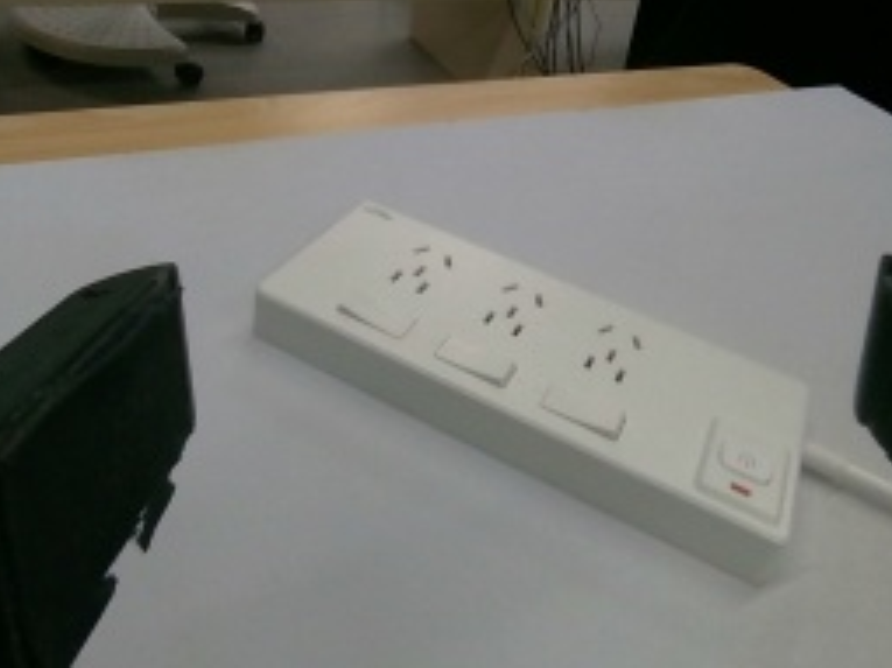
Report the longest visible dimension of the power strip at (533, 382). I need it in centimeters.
around 21.2 centimeters
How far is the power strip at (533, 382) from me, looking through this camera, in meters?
around 0.284 meters
